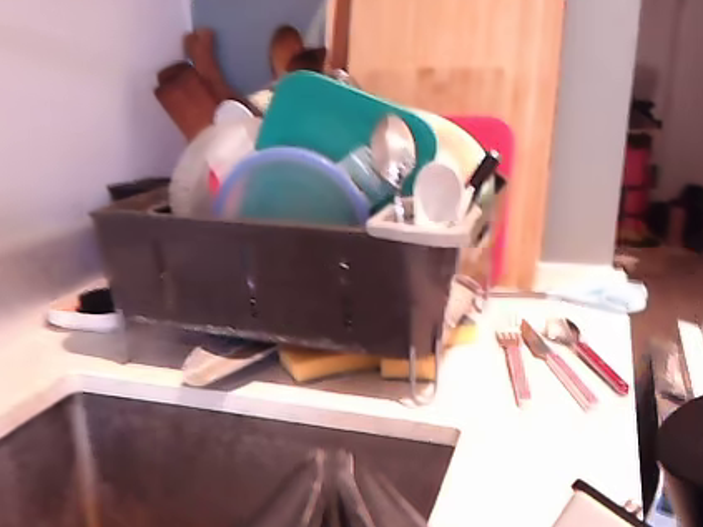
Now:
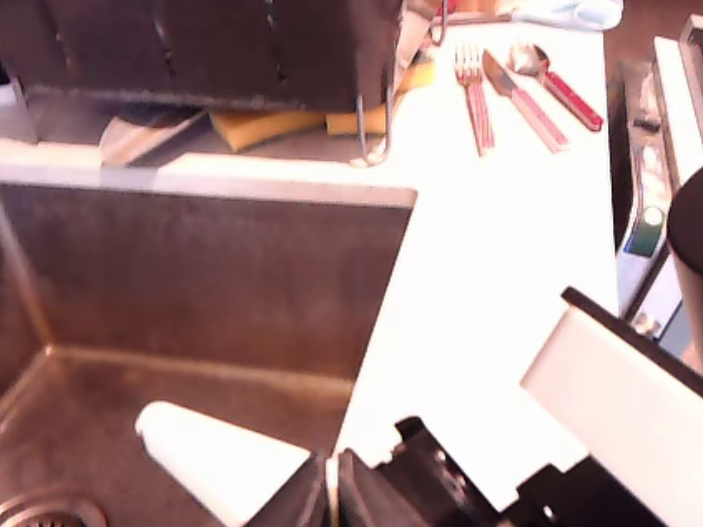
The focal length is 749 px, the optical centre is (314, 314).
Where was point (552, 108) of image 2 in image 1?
[583, 372]
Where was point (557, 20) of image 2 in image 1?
[587, 301]
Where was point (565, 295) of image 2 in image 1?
[575, 485]
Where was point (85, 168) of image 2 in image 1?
[166, 386]
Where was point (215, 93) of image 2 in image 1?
[287, 333]
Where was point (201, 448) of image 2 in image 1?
out of view
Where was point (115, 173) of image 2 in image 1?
[191, 393]
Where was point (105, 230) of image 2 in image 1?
[172, 443]
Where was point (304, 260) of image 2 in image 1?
hidden
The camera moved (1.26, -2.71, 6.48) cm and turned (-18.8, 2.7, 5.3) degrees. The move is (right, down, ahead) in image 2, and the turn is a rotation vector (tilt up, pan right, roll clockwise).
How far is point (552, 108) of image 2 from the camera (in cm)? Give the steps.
Same point in image 1: (583, 372)
Lens distortion: small
Without the rotation = (583, 372) rotated by (18.8, -2.7, -5.3) degrees = (545, 99)
Shift in y = 99 − 108 = -9 px, too small to triangulate
Depth ≈ 64.3 cm
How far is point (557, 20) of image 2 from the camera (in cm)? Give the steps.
Same point in image 1: (587, 301)
Lens distortion: small
Without the rotation = (587, 301) rotated by (18.8, -2.7, -5.3) degrees = (550, 21)
Shift in x = 550 − 557 = -7 px, too small to triangulate
Depth ≈ 79.8 cm
